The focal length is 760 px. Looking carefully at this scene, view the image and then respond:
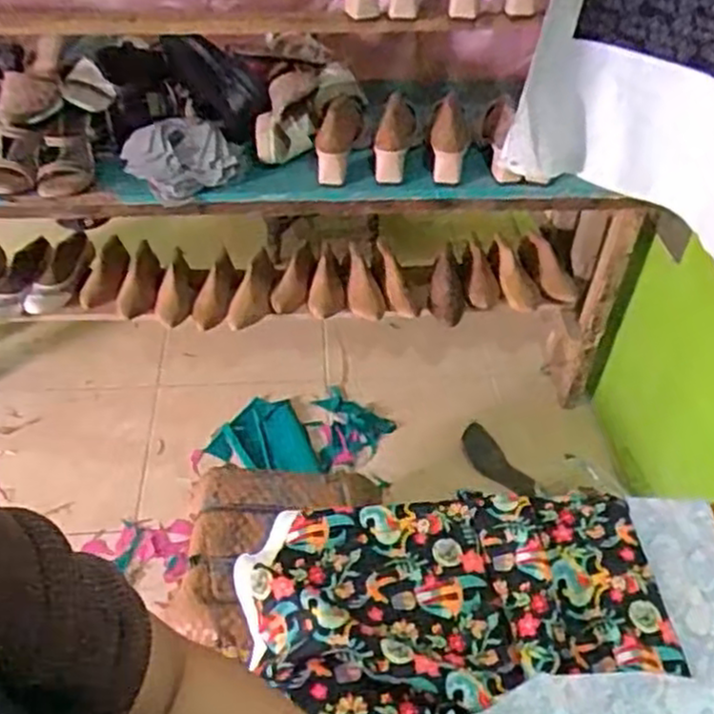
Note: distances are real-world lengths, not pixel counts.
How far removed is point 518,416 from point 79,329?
102.4cm

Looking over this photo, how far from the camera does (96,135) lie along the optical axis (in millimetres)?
1302

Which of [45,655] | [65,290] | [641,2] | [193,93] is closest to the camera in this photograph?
[45,655]

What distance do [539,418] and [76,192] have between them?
109.2 centimetres

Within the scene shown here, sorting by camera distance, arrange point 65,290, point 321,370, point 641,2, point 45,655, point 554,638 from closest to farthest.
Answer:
point 45,655
point 554,638
point 641,2
point 65,290
point 321,370

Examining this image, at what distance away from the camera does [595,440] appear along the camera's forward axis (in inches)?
65.96

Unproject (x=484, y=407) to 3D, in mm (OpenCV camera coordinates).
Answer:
(302, 119, 1802)

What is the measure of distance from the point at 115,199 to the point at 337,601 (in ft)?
2.833

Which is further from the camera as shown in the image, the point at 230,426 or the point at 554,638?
the point at 230,426

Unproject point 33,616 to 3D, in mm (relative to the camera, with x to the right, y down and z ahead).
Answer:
(-126, 101, 297)

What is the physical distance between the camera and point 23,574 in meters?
0.298

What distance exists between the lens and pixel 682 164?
128.6 centimetres

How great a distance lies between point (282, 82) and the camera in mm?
1370

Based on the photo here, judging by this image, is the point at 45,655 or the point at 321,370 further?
the point at 321,370

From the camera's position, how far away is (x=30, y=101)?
1.317 metres

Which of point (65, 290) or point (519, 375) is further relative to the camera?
point (519, 375)

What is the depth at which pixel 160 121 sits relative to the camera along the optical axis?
50.86 inches

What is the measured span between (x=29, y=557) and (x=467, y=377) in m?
1.592

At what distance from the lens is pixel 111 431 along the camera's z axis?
167.3cm

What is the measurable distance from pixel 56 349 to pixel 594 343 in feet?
3.905

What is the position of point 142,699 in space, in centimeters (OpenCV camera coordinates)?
(-9.8, 15.7, 35.0)

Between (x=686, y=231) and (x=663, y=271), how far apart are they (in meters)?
0.088

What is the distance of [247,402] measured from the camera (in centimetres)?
170.5
